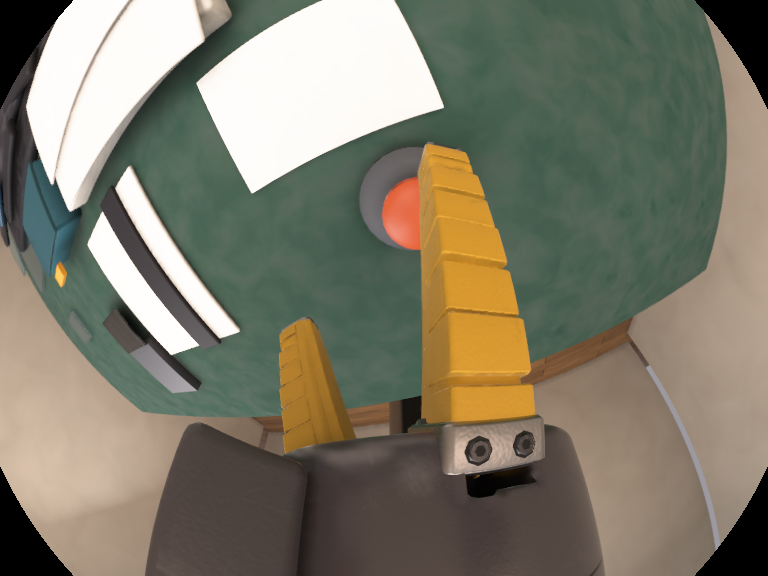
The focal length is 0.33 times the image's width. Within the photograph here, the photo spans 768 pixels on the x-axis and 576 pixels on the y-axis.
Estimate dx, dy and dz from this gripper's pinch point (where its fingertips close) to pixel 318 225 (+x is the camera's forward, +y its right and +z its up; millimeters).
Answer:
(82, -73, 59)

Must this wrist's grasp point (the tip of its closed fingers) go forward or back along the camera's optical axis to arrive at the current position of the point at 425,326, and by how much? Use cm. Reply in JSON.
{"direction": "back", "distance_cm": 7.9}

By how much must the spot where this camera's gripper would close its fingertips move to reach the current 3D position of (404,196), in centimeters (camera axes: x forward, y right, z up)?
(1.6, 0.0, 6.1)

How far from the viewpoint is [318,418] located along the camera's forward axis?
0.281 ft

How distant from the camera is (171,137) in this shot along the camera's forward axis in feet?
0.52

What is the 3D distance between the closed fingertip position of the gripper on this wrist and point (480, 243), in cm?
8.6

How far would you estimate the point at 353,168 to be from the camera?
193 mm

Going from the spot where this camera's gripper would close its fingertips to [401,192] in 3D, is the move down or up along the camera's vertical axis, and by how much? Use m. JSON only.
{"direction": "up", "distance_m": 0.064}

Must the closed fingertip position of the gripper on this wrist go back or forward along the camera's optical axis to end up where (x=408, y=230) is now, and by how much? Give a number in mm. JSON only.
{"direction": "forward", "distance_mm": 30}

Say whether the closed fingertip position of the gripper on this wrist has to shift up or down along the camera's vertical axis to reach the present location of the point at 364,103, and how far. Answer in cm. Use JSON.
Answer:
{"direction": "up", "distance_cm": 14.3}

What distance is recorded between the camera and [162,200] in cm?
19.5

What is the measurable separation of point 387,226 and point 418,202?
27 mm

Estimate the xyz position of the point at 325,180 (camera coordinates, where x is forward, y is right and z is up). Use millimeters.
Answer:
(198, -49, 91)

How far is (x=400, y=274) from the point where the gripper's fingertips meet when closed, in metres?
0.11

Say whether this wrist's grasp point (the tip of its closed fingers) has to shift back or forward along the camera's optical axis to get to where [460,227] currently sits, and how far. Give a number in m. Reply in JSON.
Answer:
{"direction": "back", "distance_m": 0.083}

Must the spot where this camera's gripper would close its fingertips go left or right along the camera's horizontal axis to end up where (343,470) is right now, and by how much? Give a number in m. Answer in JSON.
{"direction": "left", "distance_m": 0.020}

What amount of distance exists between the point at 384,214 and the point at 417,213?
2.2 cm

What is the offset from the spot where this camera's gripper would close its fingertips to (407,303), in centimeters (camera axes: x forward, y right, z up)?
(13.4, 1.2, -1.4)

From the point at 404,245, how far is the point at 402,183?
0.147 feet

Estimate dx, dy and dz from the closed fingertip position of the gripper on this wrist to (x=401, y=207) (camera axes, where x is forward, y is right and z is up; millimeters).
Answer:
(21, -2, 55)
